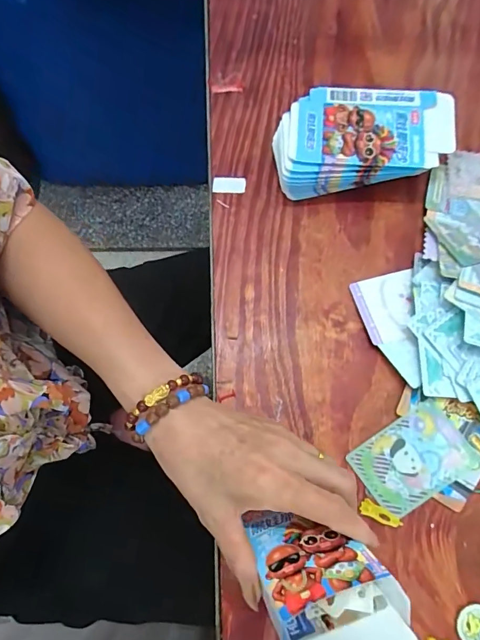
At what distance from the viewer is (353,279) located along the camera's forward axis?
0.375 metres

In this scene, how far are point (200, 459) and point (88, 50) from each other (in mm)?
872

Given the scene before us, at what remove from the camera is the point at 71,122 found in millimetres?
956

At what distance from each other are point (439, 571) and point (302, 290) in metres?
0.256

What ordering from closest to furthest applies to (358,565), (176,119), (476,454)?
(358,565), (476,454), (176,119)

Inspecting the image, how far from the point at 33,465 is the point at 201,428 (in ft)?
0.575

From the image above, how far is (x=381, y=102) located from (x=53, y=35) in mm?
720

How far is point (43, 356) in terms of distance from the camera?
1.124ft

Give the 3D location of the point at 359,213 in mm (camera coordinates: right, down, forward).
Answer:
(113, -97, 399)

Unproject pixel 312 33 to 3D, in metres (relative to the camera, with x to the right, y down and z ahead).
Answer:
(0.081, -0.320, 0.502)

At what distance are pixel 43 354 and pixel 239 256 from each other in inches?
8.07

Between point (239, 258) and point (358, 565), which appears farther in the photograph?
point (239, 258)

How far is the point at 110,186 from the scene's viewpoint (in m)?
1.161

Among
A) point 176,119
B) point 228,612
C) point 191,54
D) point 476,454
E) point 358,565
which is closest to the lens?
point 358,565

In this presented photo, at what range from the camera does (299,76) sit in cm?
47.8

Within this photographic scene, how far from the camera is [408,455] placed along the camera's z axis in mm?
313

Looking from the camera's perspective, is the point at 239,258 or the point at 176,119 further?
the point at 176,119

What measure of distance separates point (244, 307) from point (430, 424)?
0.185 metres

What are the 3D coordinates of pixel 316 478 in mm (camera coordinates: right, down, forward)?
(47, 99, 229)

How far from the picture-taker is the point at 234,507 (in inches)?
8.68

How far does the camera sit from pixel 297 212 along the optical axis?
39.8 centimetres

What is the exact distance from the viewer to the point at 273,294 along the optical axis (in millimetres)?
366

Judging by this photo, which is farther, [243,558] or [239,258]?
[239,258]
